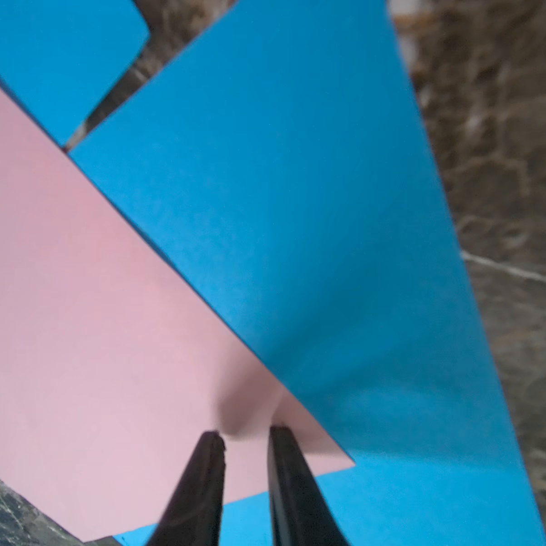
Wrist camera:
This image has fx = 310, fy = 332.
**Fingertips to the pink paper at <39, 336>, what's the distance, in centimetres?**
7.3 cm

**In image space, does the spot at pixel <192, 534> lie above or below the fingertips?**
Below

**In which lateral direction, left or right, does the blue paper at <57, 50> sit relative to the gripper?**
Left

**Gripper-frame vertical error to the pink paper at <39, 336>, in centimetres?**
Up: 2.7 cm

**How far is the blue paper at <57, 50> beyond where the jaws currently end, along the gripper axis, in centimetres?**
0.9 cm

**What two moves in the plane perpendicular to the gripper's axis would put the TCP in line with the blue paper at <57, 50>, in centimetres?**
Left: 3.7 cm, up: 9.7 cm

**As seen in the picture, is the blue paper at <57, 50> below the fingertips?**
No

